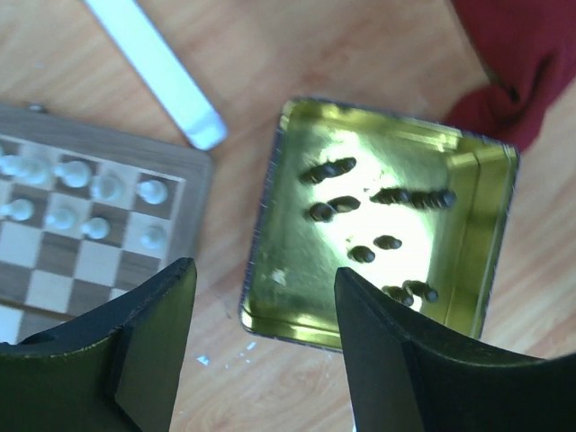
- What distance is the spot at pixel (524,148) from the camera at, in cm?
- That's 31.7 centimetres.
- How far does the shiny yellow tray at (490,226) lie from the point of view of this shot, in cm?
- It's about 29.7 centimetres away.
- Please tell me the depth of the spot at pixel (95,122) as seen from the camera. Use cm.
- Looks like 30.8 centimetres.
- From this vantage point, how far off is the spot at pixel (466,213), in cm?
- About 32.5 centimetres from the camera.
